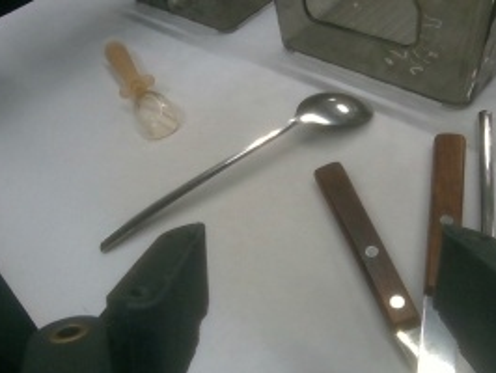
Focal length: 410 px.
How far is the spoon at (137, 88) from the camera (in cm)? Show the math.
Real size ≈ 2.4 cm
Edges: (125, 96), (153, 80)
Apparent size = √((153 - 125)² + (96 - 80)²) = 32 px
Depth = focal length · real size / apparent size = 410 · 2.4 / 32 = 30.8 cm
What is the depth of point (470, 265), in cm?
8.5
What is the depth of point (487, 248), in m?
0.085
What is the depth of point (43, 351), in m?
0.061
